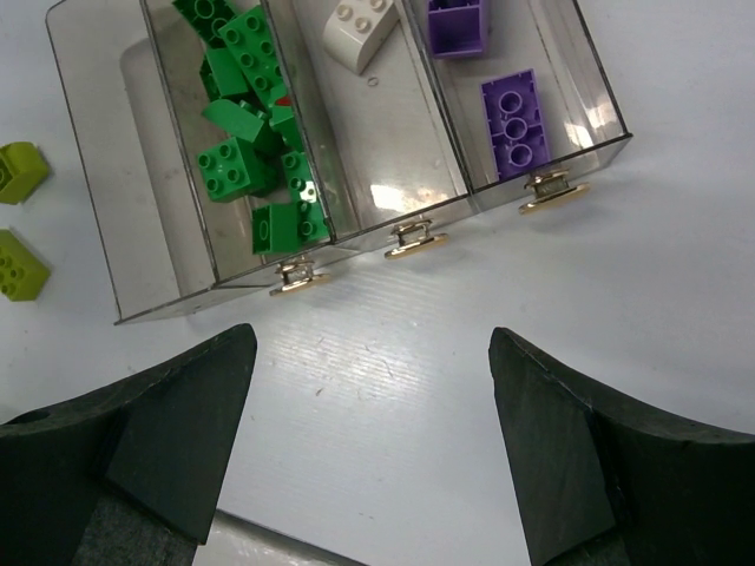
Packing a shelf left to right in the order shown in the photo, does the dark green lego located at 234,173 go in before or after the white lego located at 360,24?
Answer: Before.
Counting sideways only, which of the purple brick located at 510,99 or the white lego located at 360,24 sits farther from the left side of the frame?
Answer: The purple brick.
Would a rightward swipe starting at the dark green lego located at 234,173, as seen by the camera, head toward the yellow-green lego located at 25,170?
Answer: No.
After swapping the positions of the yellow-green lego located at 25,170 and the purple brick located at 510,99 in an editor, which side of the yellow-green lego located at 25,170 is the purple brick located at 510,99 on, left or right?
Answer: Left.
